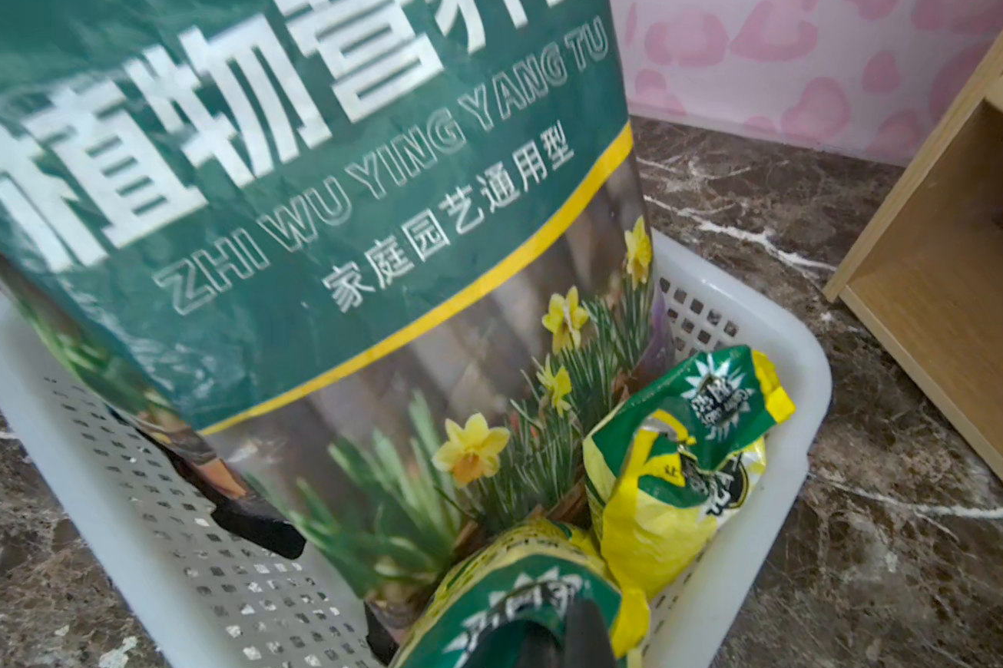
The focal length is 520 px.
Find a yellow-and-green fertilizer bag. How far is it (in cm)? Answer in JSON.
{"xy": [675, 453], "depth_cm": 18.1}
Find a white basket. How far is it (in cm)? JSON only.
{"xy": [255, 623], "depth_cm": 21.2}
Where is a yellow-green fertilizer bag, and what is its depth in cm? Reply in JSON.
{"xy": [249, 111], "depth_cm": 13.2}
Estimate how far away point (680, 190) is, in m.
0.457
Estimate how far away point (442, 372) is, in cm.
16.1
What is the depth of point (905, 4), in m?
0.424
